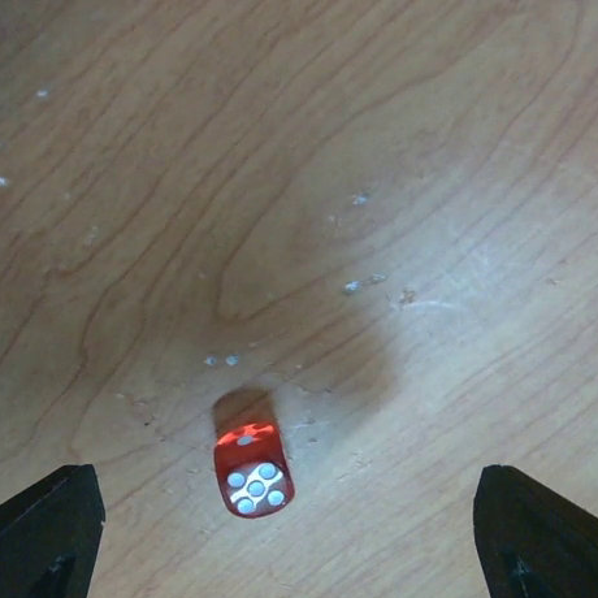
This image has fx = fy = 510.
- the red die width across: 0.6 in
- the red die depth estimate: 4.3 in
